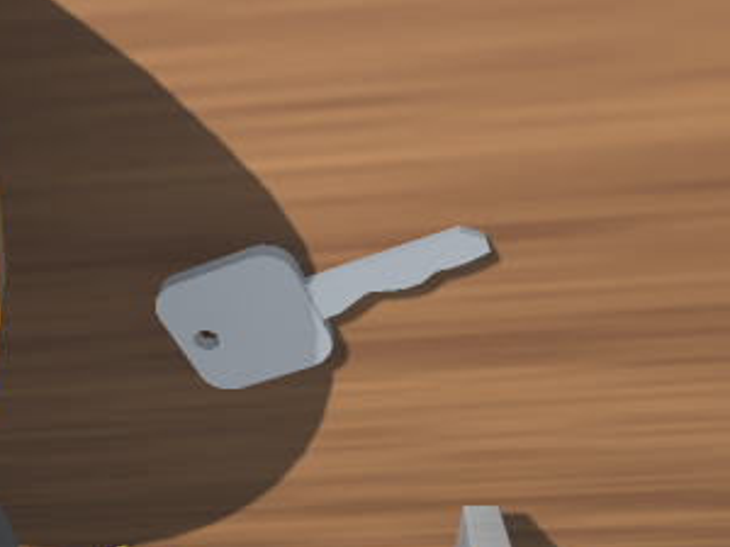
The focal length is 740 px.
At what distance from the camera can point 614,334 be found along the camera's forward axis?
0.120m

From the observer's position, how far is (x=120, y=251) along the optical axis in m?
0.107

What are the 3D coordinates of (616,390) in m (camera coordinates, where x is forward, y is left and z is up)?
(0.128, -0.043, -0.020)

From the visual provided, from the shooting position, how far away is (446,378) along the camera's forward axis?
12.5cm

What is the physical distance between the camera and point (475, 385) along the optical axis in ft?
0.413

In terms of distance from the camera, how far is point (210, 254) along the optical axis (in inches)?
4.26

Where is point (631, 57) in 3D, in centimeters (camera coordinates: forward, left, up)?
(9.4, -3.2, 2.6)

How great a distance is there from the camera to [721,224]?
109 millimetres

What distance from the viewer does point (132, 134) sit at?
97 millimetres

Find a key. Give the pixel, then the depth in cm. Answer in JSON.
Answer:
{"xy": [288, 305], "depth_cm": 11.1}

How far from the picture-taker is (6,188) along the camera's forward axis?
0.330 ft
